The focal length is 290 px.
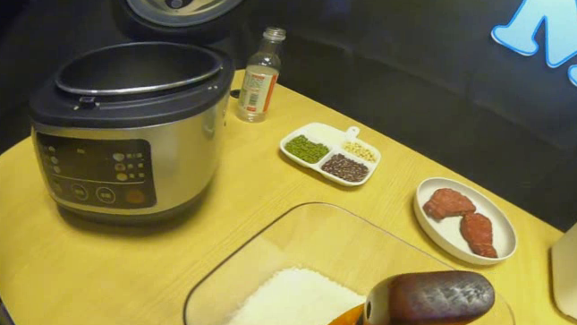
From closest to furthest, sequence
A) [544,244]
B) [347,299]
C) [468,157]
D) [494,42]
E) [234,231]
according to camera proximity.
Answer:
[347,299] → [234,231] → [544,244] → [494,42] → [468,157]

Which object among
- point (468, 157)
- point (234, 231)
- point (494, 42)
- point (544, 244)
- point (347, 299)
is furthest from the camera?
point (468, 157)

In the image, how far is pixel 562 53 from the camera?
1.249 feet

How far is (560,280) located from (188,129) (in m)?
0.547

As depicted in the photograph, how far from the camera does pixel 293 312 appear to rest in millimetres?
208

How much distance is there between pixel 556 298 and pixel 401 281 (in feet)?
1.442

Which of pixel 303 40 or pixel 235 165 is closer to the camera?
pixel 235 165

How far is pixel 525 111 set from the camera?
48.0 centimetres

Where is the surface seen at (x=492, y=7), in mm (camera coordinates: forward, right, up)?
(440, 403, 419)

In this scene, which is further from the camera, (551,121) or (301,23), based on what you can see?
(301,23)

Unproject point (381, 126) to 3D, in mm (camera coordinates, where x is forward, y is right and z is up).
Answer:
(697, 229, 104)

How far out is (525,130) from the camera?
19.42 inches

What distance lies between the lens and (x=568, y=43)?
1.185 feet

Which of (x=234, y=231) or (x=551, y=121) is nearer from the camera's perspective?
(x=234, y=231)

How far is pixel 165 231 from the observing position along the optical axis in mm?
282

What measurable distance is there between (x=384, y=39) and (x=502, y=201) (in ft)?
1.687

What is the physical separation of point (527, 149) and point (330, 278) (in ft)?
1.950

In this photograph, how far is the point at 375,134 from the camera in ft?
2.050

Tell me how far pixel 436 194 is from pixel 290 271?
318mm

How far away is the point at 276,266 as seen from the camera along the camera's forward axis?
0.239 meters

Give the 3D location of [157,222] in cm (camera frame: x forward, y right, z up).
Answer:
(28.9, -14.9, -6.7)

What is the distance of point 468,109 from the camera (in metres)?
0.560

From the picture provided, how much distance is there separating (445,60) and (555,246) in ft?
1.715
